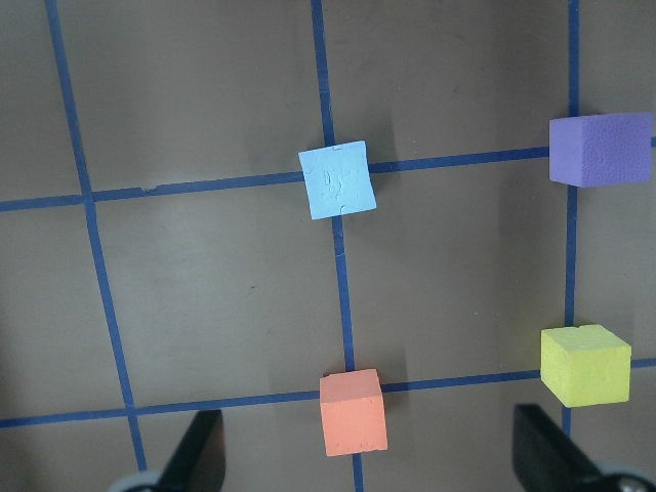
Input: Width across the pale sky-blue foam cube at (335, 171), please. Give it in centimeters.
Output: 5.5 centimeters
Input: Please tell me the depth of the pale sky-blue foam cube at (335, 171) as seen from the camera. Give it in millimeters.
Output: 412 millimeters
